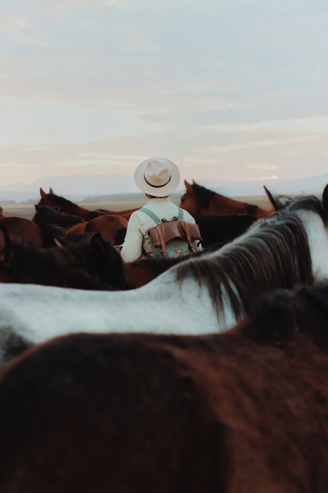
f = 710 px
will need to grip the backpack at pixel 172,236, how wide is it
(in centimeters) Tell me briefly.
Best guess: 35 centimetres.
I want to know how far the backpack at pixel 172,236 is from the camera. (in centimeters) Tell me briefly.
467 centimetres, roughly.
